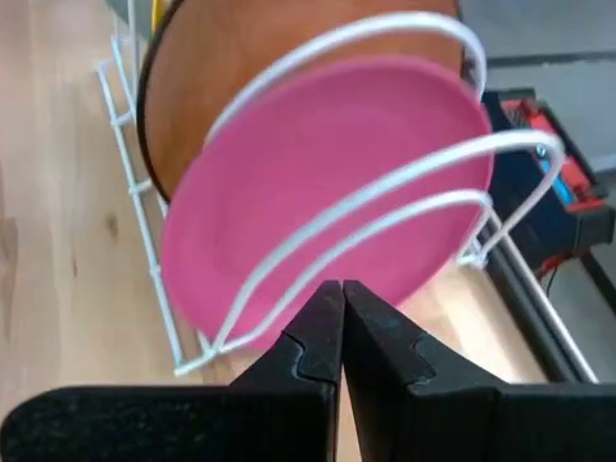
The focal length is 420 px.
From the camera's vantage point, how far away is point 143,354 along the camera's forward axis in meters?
0.270

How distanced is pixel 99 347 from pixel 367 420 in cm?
24.0

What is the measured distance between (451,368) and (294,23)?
0.204 metres

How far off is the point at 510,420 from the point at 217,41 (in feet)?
0.688

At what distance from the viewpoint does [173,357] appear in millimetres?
272

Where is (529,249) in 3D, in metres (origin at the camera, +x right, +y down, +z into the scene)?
(0.613, 0.051, 1.144)

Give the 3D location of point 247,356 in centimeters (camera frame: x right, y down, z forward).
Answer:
(-4.1, 8.4, 28.1)

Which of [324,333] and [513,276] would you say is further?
[513,276]

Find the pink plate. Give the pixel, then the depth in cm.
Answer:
(329,193), 21.7 cm

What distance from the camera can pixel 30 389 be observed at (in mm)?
249

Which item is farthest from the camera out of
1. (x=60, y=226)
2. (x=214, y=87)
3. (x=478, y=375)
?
(x=60, y=226)

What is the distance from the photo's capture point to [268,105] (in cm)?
16.9

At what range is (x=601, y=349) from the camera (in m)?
1.287

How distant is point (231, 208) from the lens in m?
0.202

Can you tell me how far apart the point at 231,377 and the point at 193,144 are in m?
0.150

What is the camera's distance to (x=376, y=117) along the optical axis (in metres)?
0.198

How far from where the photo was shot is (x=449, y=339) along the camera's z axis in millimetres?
313

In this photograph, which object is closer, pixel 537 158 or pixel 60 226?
pixel 60 226
